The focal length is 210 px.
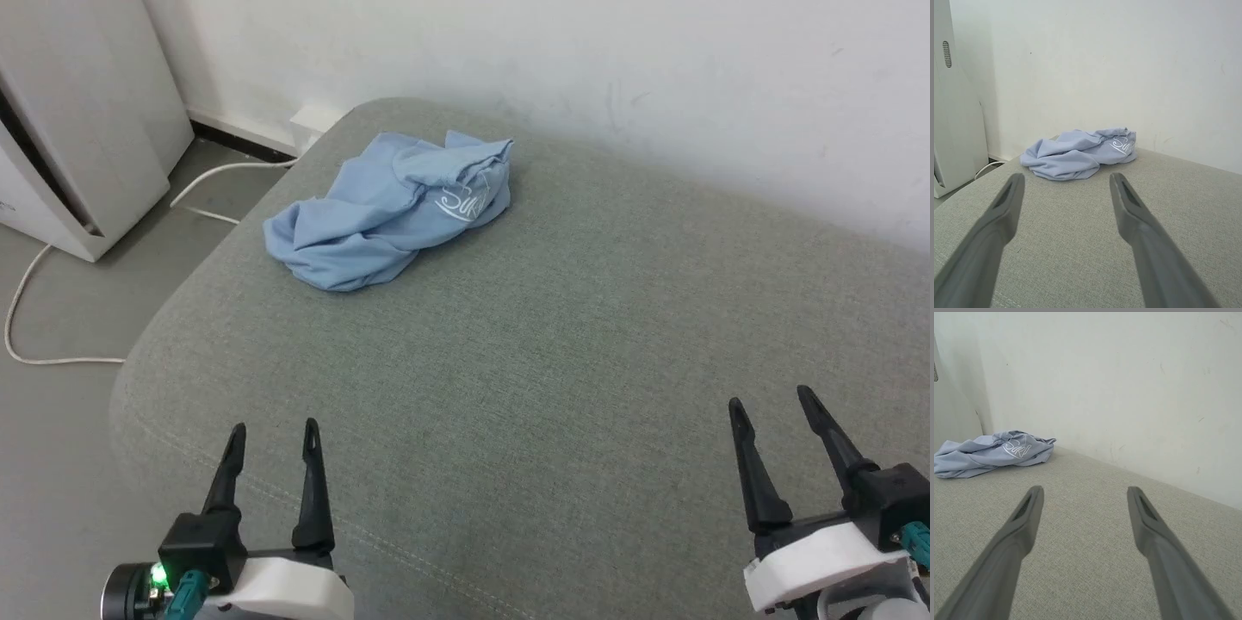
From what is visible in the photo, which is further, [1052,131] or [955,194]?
[1052,131]

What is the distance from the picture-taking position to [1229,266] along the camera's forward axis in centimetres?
26.3

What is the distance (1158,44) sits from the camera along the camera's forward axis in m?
0.623

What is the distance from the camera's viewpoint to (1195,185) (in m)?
0.417

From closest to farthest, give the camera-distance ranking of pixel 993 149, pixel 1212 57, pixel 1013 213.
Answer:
1. pixel 1013 213
2. pixel 1212 57
3. pixel 993 149

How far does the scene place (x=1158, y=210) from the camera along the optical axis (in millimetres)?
337

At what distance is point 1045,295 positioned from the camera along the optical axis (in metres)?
0.228

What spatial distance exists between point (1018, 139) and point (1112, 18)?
2.154ft

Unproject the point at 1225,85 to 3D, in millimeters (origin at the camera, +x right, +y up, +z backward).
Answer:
(380, 191, -598)

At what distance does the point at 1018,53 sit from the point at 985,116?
0.393 metres

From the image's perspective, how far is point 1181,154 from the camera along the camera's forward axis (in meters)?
0.721

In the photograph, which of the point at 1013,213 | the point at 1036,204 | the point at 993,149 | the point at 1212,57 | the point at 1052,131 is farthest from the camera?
the point at 993,149

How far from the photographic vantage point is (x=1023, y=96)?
89.6cm

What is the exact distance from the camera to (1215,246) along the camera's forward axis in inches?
11.26

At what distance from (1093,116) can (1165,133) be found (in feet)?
0.842

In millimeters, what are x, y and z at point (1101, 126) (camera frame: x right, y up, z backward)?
(49, 105, -798)

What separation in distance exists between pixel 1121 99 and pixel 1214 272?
57.8cm

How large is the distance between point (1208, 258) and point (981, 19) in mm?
1075

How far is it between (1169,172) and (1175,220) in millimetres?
154

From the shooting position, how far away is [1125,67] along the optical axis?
27.03 inches

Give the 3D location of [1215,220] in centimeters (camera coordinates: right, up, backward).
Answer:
(19.0, -9.9, -32.8)

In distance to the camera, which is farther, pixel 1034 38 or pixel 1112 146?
pixel 1034 38

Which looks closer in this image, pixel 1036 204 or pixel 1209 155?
pixel 1036 204
